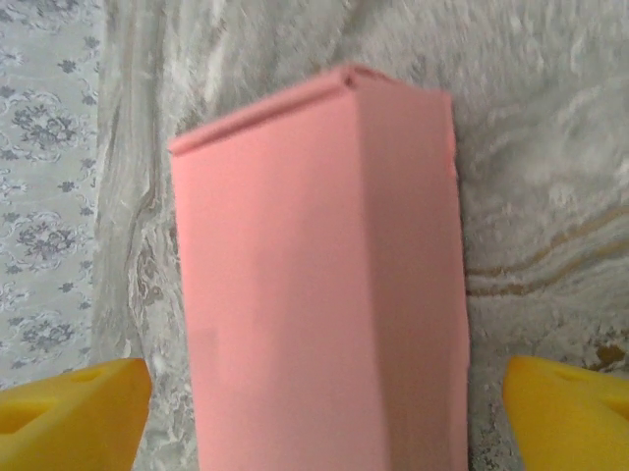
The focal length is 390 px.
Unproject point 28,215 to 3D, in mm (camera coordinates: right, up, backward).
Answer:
(-287, 21, -378)

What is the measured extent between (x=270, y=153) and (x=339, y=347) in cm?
5.9

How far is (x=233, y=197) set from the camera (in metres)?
0.130

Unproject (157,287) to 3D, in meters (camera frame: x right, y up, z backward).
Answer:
(-0.120, -0.038, -0.286)

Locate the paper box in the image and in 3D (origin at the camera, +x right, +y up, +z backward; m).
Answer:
(314, 285), at (-0.001, -0.013, -0.105)

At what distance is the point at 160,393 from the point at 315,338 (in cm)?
24.6

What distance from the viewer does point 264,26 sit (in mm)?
177

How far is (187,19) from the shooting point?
0.740 ft

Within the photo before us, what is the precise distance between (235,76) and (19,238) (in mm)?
325

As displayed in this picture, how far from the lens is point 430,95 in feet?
0.357

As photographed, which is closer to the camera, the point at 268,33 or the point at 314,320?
the point at 314,320

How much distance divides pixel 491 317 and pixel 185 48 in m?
0.223

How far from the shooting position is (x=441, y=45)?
11.9 cm

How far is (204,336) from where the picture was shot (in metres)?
0.152

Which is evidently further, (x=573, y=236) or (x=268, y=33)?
(x=268, y=33)

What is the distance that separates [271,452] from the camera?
0.129 m

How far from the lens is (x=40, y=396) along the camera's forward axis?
7.1 centimetres

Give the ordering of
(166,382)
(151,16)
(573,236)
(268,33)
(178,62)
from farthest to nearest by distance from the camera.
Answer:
1. (166,382)
2. (151,16)
3. (178,62)
4. (268,33)
5. (573,236)
